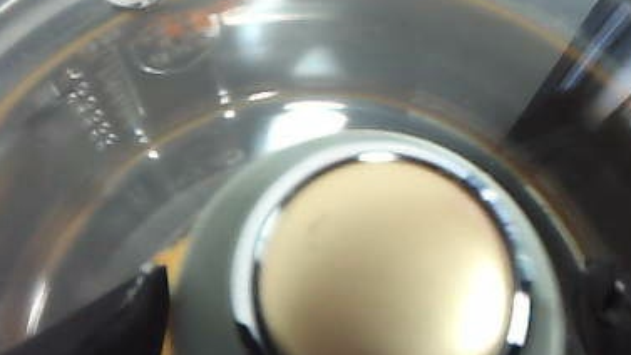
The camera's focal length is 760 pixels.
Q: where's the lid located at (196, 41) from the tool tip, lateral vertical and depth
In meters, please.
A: left 0.050, then up 0.021, then forward 0.096
